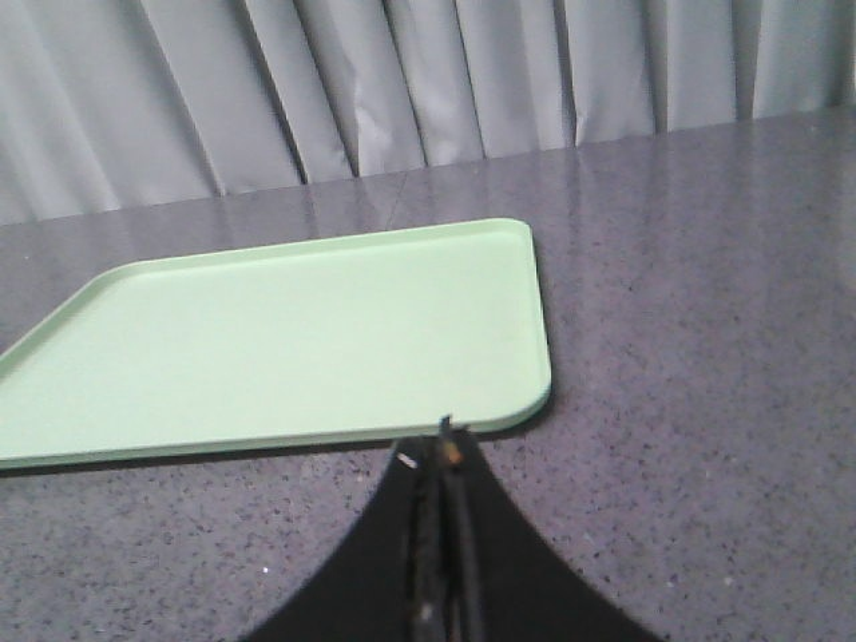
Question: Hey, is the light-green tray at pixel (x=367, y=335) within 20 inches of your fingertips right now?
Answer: yes

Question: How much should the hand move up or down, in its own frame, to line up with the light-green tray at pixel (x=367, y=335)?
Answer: down 3.8 inches

